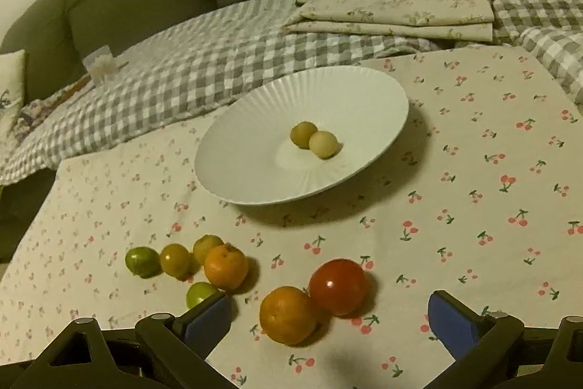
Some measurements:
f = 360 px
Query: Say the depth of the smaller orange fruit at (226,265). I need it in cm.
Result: 25.3 cm
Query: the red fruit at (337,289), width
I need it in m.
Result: 0.036 m
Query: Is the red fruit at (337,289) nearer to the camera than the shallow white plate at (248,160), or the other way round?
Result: The red fruit
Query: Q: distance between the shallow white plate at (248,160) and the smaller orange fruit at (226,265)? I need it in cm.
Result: 13.5 cm
